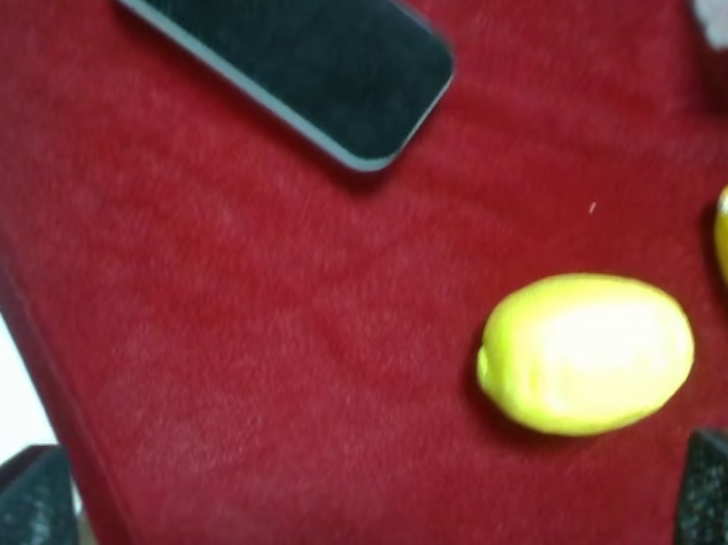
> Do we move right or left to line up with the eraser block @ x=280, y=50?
Left.
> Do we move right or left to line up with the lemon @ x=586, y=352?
Right.
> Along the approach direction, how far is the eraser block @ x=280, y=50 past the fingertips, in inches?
Roughly 8.2 inches.
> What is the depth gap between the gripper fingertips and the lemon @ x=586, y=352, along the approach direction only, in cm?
Roughly 16.3 centimetres.
